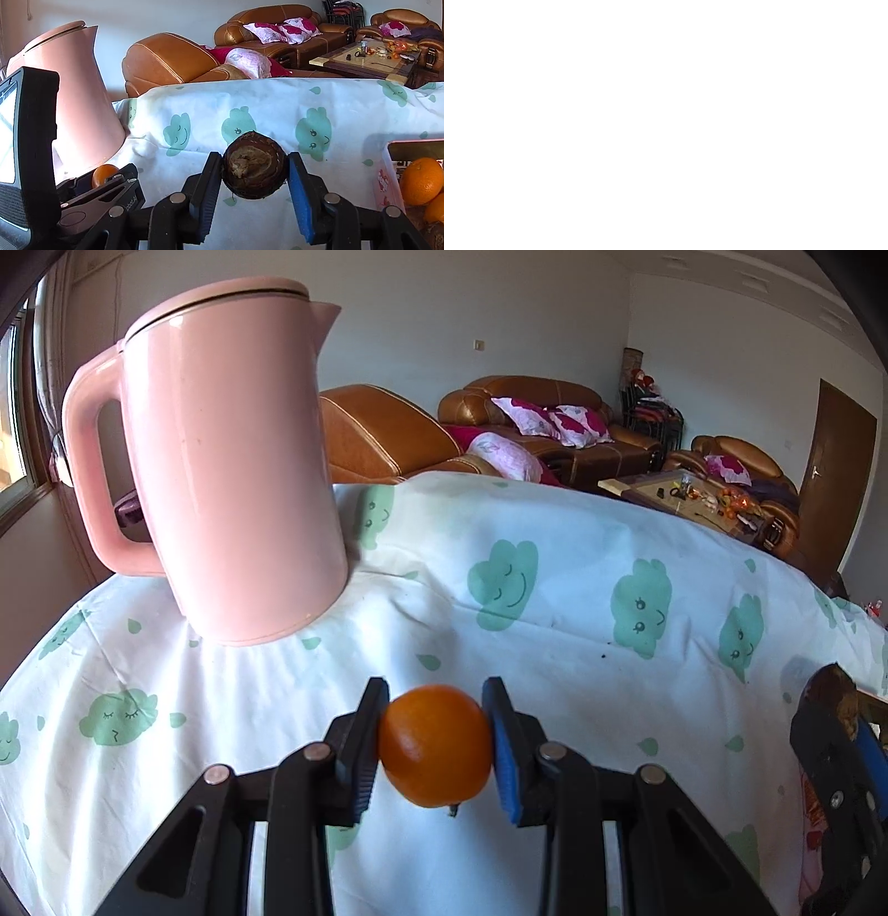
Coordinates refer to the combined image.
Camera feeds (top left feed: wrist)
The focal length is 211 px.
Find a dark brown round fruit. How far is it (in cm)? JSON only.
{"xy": [254, 169], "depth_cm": 10.4}
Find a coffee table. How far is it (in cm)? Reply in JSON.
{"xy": [363, 63], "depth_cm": 145.0}
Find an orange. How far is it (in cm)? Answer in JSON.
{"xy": [104, 173], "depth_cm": 16.0}
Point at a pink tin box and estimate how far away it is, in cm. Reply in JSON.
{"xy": [384, 176], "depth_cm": 15.3}
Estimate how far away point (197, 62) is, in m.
1.10
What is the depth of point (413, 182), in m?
0.13
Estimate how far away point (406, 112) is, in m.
0.21
